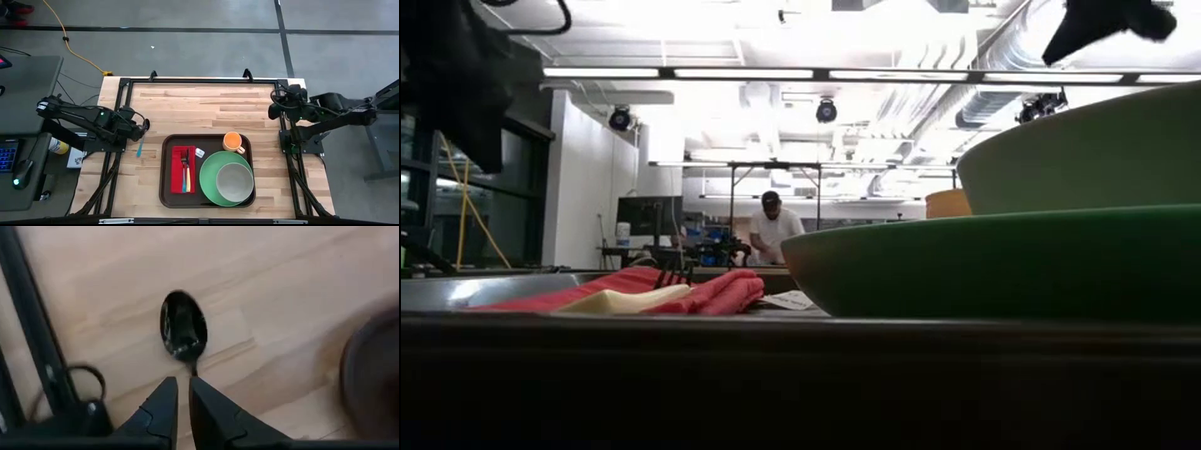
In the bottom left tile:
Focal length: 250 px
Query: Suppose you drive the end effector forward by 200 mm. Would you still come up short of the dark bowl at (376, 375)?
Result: nope
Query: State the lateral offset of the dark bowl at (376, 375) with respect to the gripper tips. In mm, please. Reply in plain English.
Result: To be in line with the dark bowl at (376, 375), the fingertips should slide 186 mm to the right.
